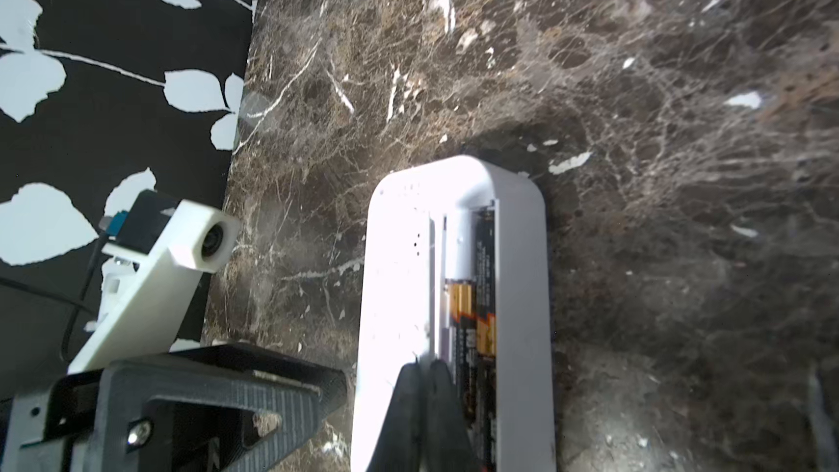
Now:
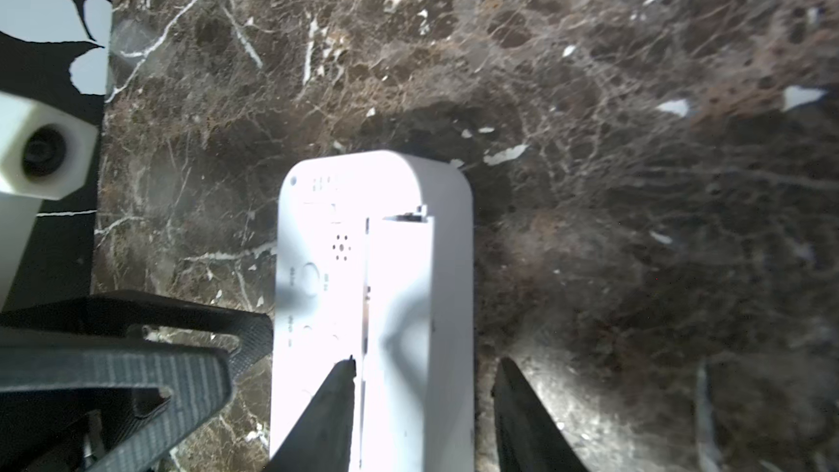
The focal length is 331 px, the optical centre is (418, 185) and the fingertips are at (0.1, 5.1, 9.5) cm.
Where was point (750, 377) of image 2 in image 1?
out of view
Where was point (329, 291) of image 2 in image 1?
[406, 287]
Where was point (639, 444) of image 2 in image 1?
[743, 468]
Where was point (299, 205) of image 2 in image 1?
[385, 212]
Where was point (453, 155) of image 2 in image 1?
[519, 168]
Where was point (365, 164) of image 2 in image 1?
[444, 168]
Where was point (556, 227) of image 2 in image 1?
[625, 228]
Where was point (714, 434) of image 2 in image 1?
out of view
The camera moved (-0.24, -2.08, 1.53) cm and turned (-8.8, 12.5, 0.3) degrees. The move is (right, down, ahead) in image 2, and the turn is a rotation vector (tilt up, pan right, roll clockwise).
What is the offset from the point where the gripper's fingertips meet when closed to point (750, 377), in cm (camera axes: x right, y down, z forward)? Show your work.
Same point in image 1: out of view, so can't triangulate
Depth by eye: about 9.5 cm
Right of the camera: about 9.6 cm
Down from the camera: about 5.1 cm
Offset = (right, down, depth) - fingertips = (9.6, 5.1, 9.5) - (0.1, 5.1, 9.5) = (9.5, 0.0, 0.0) cm
Would closing now pinch that exact spot? no
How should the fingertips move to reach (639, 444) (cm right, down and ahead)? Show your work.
Same point in image 1: (743, 468)
Lens distortion: small
Without the rotation = (743, 468) rotated by (8.8, -12.5, -0.3) degrees = (604, 355)
Parallax in y = 355 - 444 = -89 px
Pixels from centre = 355 - 185 = 170 px
Depth = (focal length * move down - pixels from centre * move ahead) / parallax = (331 * (-2.08) - 170 * 1.53) / (-89) = (-688.48 - 260.1) / (-89) = -948.58 / (-89) = 10.7 cm
Right of the camera: about 7.2 cm
Down from the camera: about 7.8 cm
Offset = (right, down, depth) - fingertips = (7.2, 7.8, 10.7) - (0.1, 5.1, 9.5) = (7.1, 2.7, 1.2) cm
Would closing now pinch that exact spot? no
